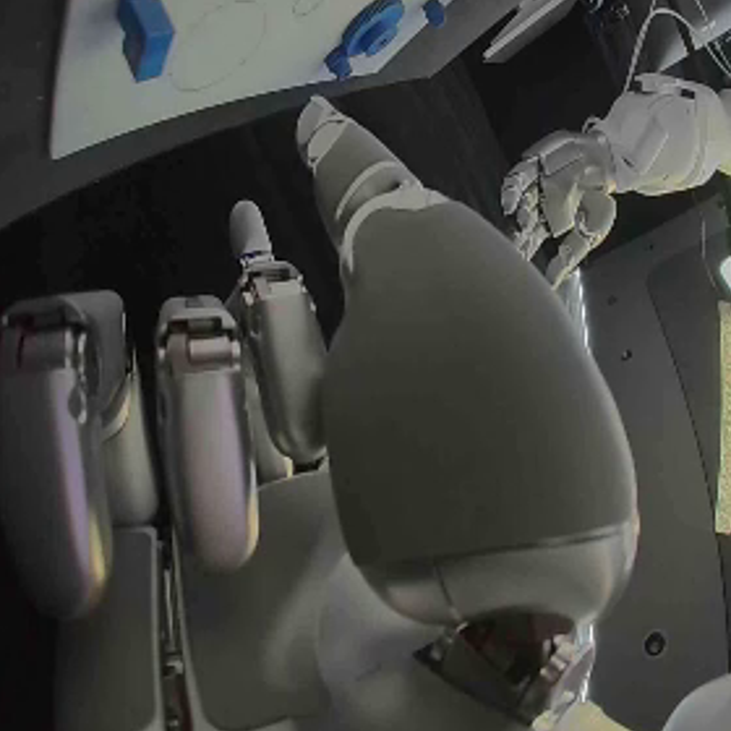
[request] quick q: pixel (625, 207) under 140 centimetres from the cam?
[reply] no
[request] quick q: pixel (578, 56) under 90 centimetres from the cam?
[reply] no
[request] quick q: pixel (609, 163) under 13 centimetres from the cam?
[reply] no
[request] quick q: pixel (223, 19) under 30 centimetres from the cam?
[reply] yes
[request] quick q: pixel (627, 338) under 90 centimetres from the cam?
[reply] no
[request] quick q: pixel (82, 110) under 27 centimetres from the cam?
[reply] yes
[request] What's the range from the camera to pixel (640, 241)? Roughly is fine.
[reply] 233 centimetres
